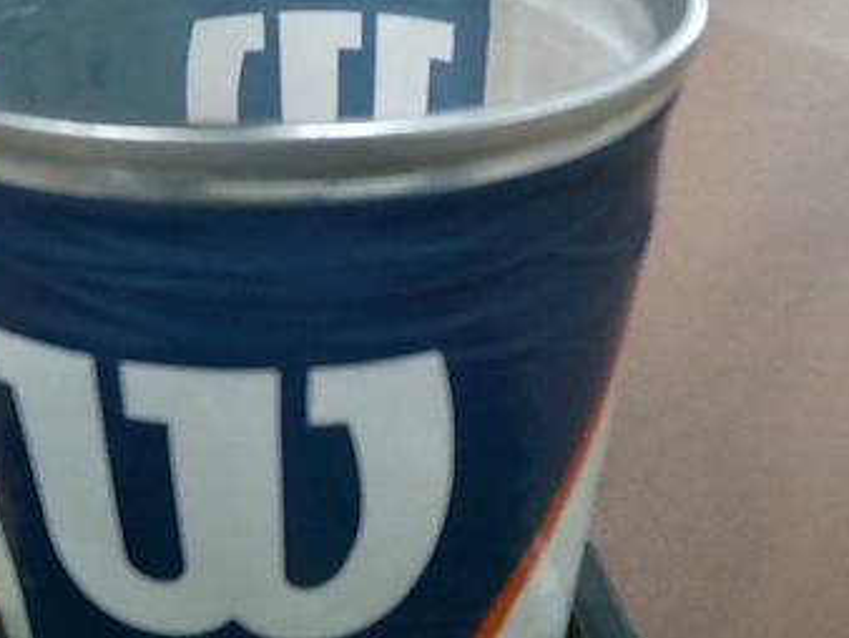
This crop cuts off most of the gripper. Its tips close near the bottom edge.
**From the wrist camera view, how far is the can at (270, 388) from the fingertips, in centimetres?**
9.4

